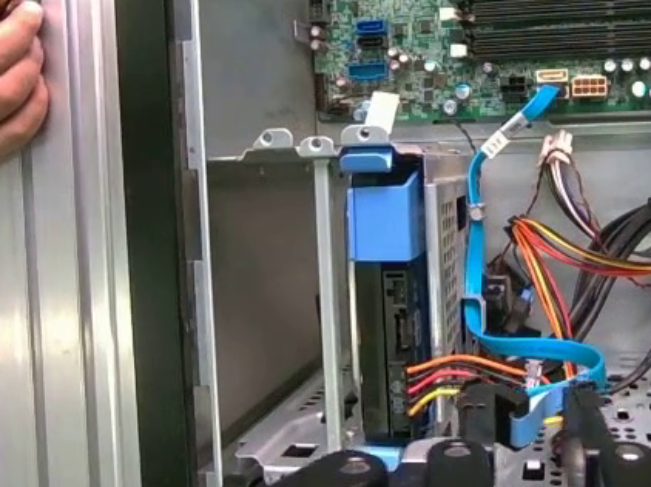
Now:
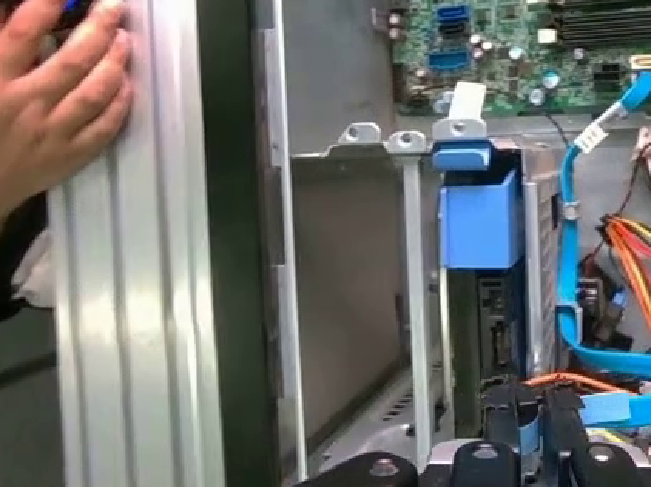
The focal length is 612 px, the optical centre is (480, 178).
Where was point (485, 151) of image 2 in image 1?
[387, 155]
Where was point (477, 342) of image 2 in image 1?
[382, 329]
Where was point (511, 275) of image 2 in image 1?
[413, 267]
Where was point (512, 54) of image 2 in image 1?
[427, 67]
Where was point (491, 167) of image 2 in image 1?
[393, 169]
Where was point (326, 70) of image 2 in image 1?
[246, 78]
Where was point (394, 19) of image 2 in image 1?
[315, 31]
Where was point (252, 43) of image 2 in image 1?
[170, 54]
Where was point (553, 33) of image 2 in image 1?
[463, 47]
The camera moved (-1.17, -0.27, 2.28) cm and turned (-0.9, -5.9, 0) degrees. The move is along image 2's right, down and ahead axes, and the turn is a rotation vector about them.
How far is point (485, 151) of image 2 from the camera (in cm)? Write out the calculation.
In image 1: (387, 155)
Lens distortion: small
With the camera's turn undone = (387, 155) rotated by (0.9, 5.9, 0) degrees = (451, 146)
Disparity in x = 451 - 485 = -34 px
Pixels from centre = 451 - 480 = -29 px
Depth = (focal length * move right - pixels from centre * move ahead) / disparity = (612 * (-1.17) - (-29) * 2.28) / (-34) = (-716.04 - (-66.12)) / (-34) = -649.92 / (-34) = 19.1 cm
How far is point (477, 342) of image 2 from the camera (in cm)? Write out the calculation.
In image 1: (382, 329)
Lens distortion: small
With the camera's turn undone = (382, 329) rotated by (0.9, 5.9, 0) degrees = (446, 317)
Disparity in x = 446 - 477 = -31 px
Pixels from centre = 446 - 480 = -34 px
Depth = (focal length * move right - pixels from centre * move ahead) / disparity = (612 * (-1.17) - (-34) * 2.28) / (-31) = (-716.04 - (-77.52)) / (-31) = -638.52 / (-31) = 20.6 cm
